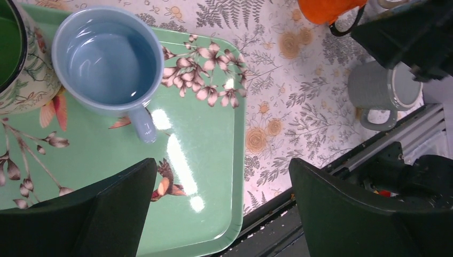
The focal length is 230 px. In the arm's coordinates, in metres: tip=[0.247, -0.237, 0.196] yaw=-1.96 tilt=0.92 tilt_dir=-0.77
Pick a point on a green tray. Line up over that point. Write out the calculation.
Green tray: at (205, 217)
Where the gripper would land: (169, 140)
Offset right in the image ≈ 0.053 m
Offset up in the image ≈ -0.117 m
Image right, in the arm's axes = (cos(yaw), sin(yaw)) = (cos(-1.96), sin(-1.96)) = (-0.379, -0.925)
Image up, in the arm's axes = (-sin(yaw), cos(yaw)) = (0.925, -0.379)
Move = offset right × image right + offset up × image up = 0.053 × (-0.379, -0.925) + (-0.117) × (0.925, -0.379) = (-0.128, -0.005) m
New position = tip + move = (0.247, -0.237) + (-0.128, -0.005) = (0.119, -0.242) m
Distance to move = √((-0.128)² + (-0.005)²) = 0.128 m
Lined up to begin with (within 0.02 m)? 0.128 ≥ 0.02, so no
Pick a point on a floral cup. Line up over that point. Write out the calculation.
Floral cup: at (21, 70)
Where the gripper would land: (169, 140)
Offset right in the image ≈ -0.122 m
Offset up in the image ≈ 0.061 m
Image right, in the arm's axes = (cos(yaw), sin(yaw)) = (cos(-1.96), sin(-1.96)) = (-0.379, -0.925)
Image up, in the arm's axes = (-sin(yaw), cos(yaw)) = (0.925, -0.379)
Move = offset right × image right + offset up × image up = -0.122 × (-0.379, -0.925) + 0.061 × (0.925, -0.379) = (0.103, 0.090) m
New position = tip + move = (0.247, -0.237) + (0.103, 0.090) = (0.350, -0.147) m
Distance to move = √(0.103² + 0.090²) = 0.137 m
Lined up to begin with (within 0.02 m)? 0.137 ≥ 0.02, so no
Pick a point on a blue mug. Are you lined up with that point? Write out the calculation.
Blue mug: at (107, 59)
Where the gripper would land: (169, 140)
Offset right in the image ≈ -0.073 m
Offset up in the image ≈ 0.100 m
Image right, in the arm's axes = (cos(yaw), sin(yaw)) = (cos(-1.96), sin(-1.96)) = (-0.379, -0.925)
Image up, in the arm's axes = (-sin(yaw), cos(yaw)) = (0.925, -0.379)
Move = offset right × image right + offset up × image up = -0.073 × (-0.379, -0.925) + 0.100 × (0.925, -0.379) = (0.120, 0.030) m
New position = tip + move = (0.247, -0.237) + (0.120, 0.030) = (0.367, -0.207) m
Distance to move = √(0.120² + 0.030²) = 0.124 m
Lined up (within 0.02 m)? 0.124 ≥ 0.02, so no
